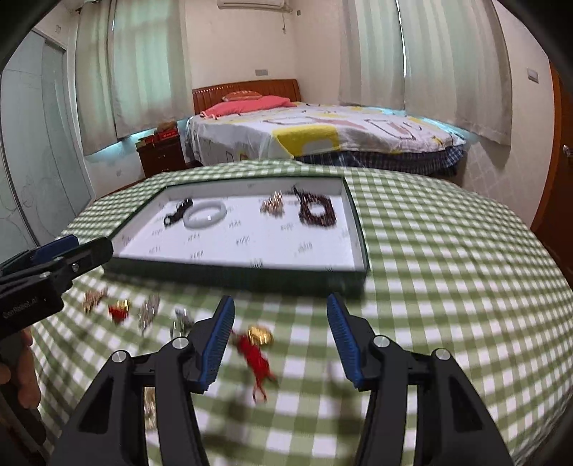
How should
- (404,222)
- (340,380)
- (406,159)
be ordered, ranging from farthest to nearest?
(406,159)
(404,222)
(340,380)

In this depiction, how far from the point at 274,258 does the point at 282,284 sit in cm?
5.4

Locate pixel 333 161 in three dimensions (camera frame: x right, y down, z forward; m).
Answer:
(0.170, -0.267, 0.642)

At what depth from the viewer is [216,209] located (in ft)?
1.114

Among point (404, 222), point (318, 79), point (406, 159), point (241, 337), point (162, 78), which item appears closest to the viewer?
point (241, 337)

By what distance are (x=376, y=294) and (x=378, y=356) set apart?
5.08 inches

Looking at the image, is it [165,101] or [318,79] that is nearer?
[165,101]

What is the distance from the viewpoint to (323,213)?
0.286 metres

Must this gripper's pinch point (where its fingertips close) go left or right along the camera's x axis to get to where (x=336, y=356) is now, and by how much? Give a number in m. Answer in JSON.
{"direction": "right", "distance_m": 0.041}

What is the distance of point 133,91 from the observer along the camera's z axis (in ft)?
4.842

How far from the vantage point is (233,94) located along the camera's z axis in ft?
6.108

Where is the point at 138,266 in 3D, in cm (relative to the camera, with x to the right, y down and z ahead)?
(-15.7, 2.3, 20.9)

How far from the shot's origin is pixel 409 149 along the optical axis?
2.575 ft

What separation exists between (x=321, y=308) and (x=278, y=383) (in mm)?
75

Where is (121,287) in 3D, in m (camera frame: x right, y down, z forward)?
(-0.192, 0.051, 0.215)

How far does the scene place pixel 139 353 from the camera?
0.489ft

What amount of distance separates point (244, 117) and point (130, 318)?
161.7 cm

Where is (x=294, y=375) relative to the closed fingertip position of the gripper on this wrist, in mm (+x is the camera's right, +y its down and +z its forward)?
(10, 55, 8)

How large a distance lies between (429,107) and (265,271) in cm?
174.4

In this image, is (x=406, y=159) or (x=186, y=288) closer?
(x=186, y=288)

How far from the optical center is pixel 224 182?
1.183ft

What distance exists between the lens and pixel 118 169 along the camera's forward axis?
1.910m

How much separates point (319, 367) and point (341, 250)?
134mm

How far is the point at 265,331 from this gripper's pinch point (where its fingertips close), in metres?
0.046

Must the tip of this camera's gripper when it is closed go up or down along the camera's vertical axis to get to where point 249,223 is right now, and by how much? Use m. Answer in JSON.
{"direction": "up", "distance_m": 0.068}

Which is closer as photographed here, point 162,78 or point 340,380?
point 340,380

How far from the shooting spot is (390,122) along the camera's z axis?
92.5cm
